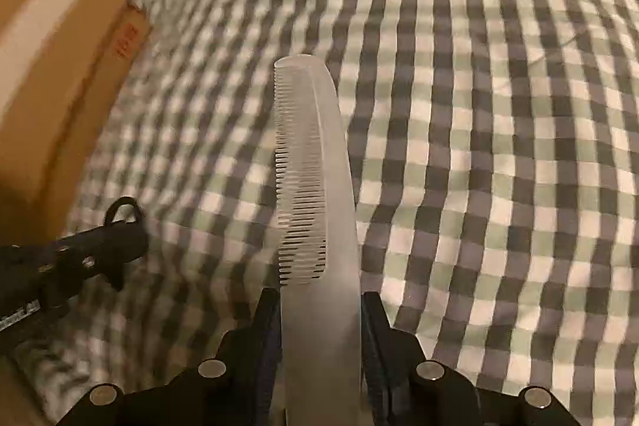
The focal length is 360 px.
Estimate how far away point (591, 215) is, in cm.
10.9
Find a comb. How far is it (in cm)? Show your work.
Position in the image: (318, 262)
Edges: (279, 265), (358, 262)
Apparent span = sqrt((358 - 279)^2 + (265 - 262)^2) = 79 px
Real span: about 2.5 cm
Distance from the camera = focal length * real span / apparent span = 360 * 2.5 / 79 = 11.4 cm
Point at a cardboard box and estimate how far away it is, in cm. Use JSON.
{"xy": [20, 97], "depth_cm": 16.5}
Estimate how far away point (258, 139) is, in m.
0.178
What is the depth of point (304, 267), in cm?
11.3
